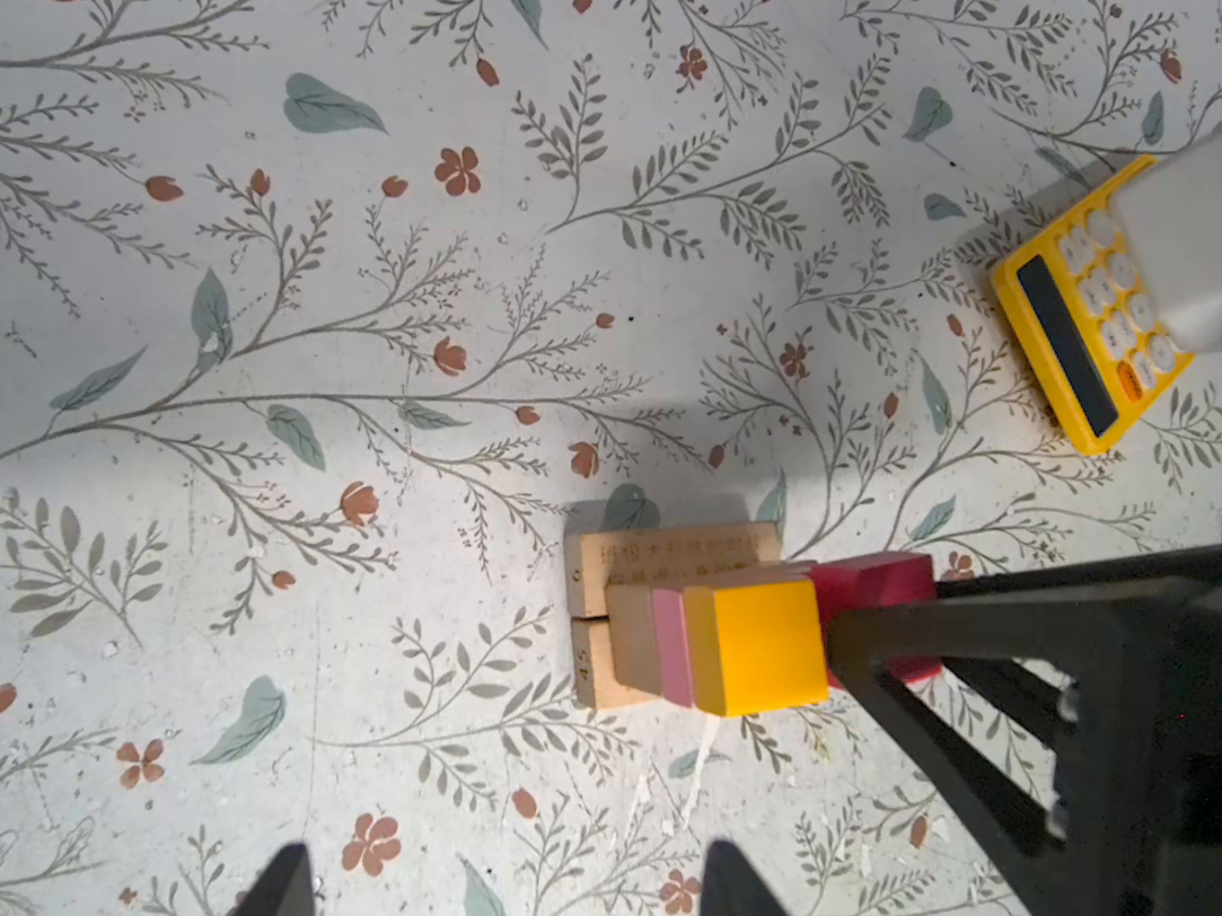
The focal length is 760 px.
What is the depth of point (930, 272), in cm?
32.0
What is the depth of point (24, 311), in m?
0.211
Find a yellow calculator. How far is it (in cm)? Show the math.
Pixel: (1079, 309)
Endpoints: (1067, 211), (1159, 395)
Apparent size = sqrt((1159 - 1067)**2 + (395 - 211)**2) = 206 px
Physical size ~ 8.5 cm
Depth = focal length * physical size / apparent size = 760 * 8.5 / 206 = 31.4 cm
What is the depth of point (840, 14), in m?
0.321
